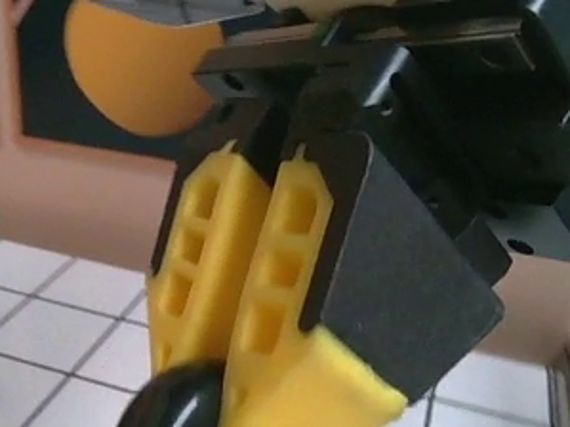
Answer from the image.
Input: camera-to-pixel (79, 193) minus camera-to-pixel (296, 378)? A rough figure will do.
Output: 0.72 m
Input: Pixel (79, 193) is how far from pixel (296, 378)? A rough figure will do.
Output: 0.76 m
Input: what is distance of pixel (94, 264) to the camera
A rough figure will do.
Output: 0.82 m
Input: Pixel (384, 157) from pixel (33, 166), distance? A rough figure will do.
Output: 0.78 m
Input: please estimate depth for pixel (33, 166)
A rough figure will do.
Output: 0.87 m
